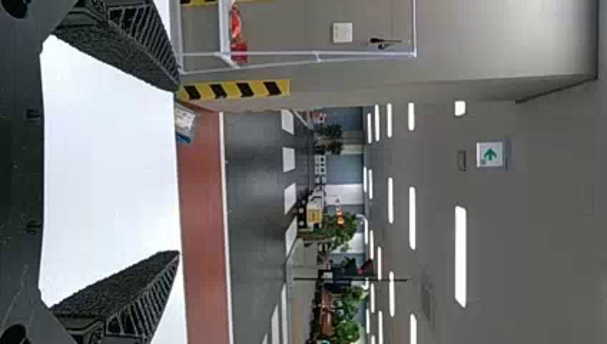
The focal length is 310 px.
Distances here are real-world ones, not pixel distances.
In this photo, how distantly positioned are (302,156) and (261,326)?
657.0cm

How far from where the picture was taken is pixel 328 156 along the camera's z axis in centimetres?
1157.6

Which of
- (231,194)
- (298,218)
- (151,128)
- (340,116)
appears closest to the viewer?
(151,128)

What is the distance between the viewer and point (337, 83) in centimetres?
203.5

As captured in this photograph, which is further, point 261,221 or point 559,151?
point 261,221

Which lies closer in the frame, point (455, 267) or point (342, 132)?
point (455, 267)

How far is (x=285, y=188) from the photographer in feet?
22.87

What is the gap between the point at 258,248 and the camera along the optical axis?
14.652 feet

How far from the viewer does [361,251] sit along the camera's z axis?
10612 mm

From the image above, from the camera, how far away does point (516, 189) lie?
2.74 m

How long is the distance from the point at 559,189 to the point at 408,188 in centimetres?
453.5

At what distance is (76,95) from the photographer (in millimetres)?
342

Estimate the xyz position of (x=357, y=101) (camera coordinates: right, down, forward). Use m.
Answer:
(0.436, -0.567, 2.528)

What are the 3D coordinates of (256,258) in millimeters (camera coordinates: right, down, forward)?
(-661, 1247, 4390)

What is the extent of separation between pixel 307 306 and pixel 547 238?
27.123ft

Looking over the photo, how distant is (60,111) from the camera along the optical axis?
0.32 m

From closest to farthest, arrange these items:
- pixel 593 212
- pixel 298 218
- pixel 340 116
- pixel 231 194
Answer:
pixel 593 212
pixel 231 194
pixel 298 218
pixel 340 116

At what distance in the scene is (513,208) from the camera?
280.3 centimetres

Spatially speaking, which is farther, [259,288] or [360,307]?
[360,307]

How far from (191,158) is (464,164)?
10.383 ft

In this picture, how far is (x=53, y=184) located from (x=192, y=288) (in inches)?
91.62

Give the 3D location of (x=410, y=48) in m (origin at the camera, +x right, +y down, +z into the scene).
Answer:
(0.678, -0.781, 1.964)

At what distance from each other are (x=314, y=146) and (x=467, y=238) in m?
8.52
